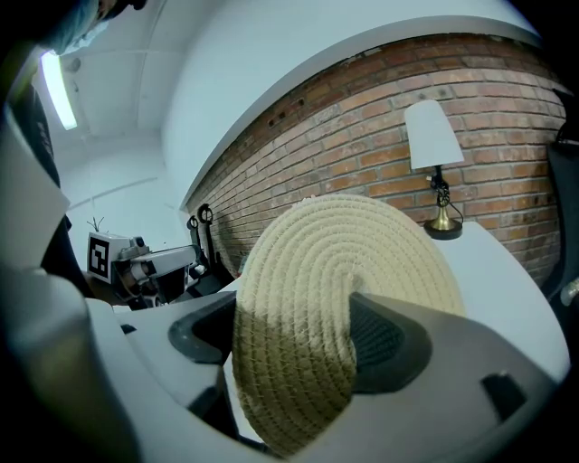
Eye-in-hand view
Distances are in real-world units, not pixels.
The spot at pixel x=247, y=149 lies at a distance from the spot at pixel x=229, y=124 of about 20.0 cm.
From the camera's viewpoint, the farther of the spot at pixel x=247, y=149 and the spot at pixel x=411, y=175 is the spot at pixel x=247, y=149.
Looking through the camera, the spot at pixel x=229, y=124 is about 59.1 cm away.
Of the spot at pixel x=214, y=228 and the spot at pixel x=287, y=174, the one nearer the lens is the spot at pixel x=287, y=174.
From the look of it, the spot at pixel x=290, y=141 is 59.4 cm from the camera.
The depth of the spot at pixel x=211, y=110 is 64.1 cm.
